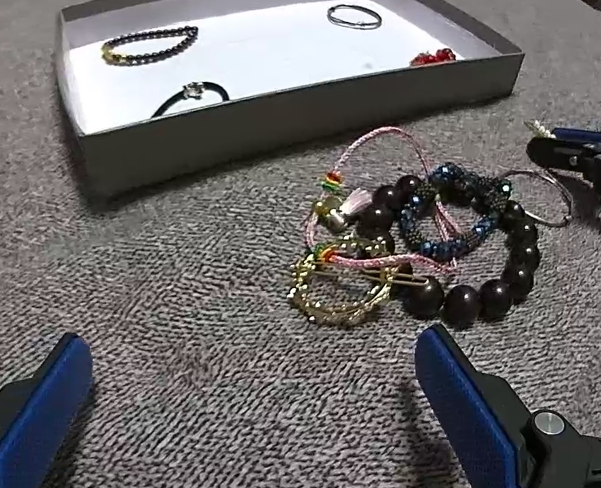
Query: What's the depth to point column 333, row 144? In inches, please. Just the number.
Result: 8.6
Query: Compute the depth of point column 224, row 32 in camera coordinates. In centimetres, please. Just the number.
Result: 30.0
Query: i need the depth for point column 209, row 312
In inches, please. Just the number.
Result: 5.8
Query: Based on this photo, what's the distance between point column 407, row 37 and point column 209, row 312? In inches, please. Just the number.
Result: 11.4
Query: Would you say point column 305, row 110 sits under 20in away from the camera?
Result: Yes
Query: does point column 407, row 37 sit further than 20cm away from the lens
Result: Yes
